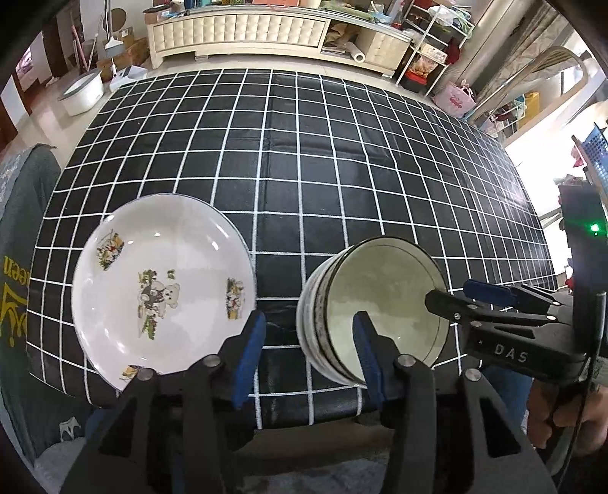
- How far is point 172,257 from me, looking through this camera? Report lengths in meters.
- about 0.188 m
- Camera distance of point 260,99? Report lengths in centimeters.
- about 31.8 cm
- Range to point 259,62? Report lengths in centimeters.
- about 106.4 cm
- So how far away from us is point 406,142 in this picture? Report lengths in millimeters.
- about 356 mm
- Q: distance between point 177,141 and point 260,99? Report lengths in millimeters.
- about 155 mm
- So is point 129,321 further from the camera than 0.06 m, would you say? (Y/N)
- Y
